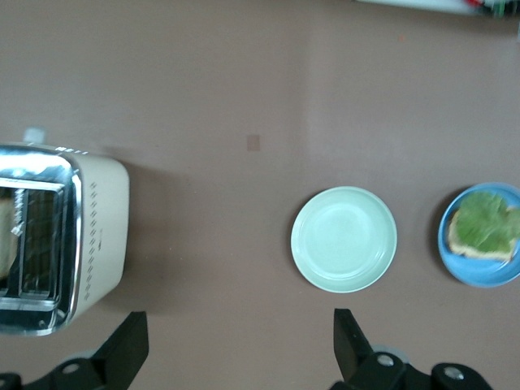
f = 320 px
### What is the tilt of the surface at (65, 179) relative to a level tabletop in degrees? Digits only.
6

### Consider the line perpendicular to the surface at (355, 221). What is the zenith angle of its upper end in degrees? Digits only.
2

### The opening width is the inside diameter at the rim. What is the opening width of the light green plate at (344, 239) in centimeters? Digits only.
18.4

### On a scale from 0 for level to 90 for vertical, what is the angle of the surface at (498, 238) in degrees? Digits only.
7

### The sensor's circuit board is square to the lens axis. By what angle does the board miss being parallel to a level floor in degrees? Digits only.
3

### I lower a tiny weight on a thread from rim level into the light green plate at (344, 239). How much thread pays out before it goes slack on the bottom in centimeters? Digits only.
1.3

